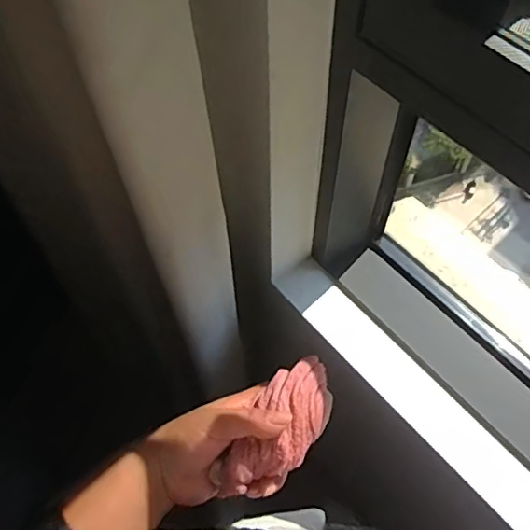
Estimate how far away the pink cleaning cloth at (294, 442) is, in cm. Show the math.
Endpoints: (316, 356), (221, 497)
Real span ≈ 12.3 cm
Span in pixels = √((316 - 221)² + (497 - 356)²) = 170 px
Focal length ≈ 560 px
Depth = focal length × real span / span in pixels = 560 × 12.3 / 170 = 40.5 cm
